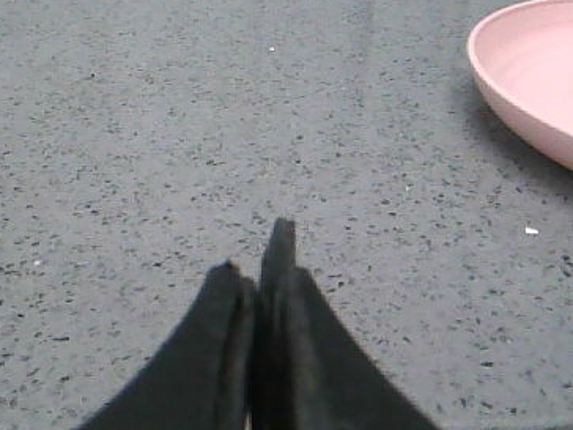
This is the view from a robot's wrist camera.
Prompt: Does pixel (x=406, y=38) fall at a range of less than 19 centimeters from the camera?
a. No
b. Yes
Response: a. No

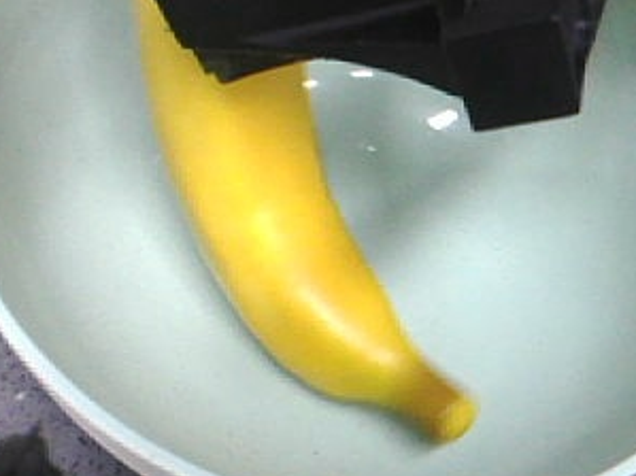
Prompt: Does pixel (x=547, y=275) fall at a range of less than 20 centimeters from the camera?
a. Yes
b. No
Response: b. No

